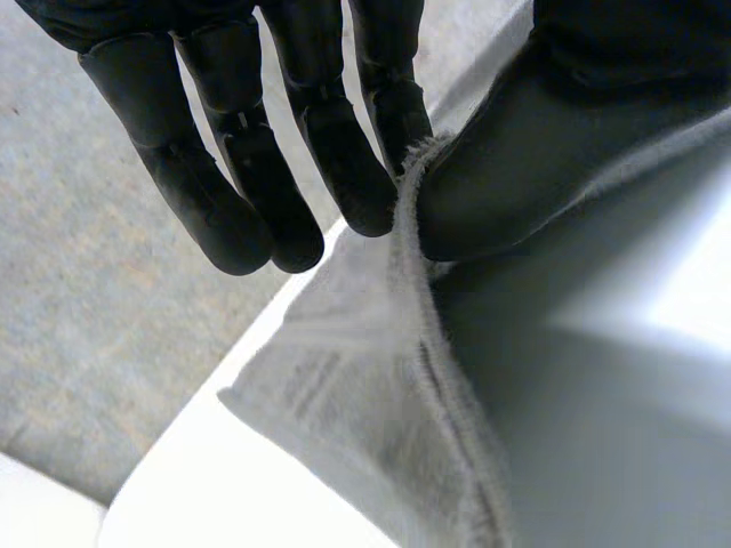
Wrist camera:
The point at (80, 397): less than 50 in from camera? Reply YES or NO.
YES
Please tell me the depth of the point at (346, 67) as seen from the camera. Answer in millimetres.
648 mm
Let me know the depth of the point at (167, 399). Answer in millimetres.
585 mm
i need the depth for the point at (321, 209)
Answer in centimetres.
65.1 cm
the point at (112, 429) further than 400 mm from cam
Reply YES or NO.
YES
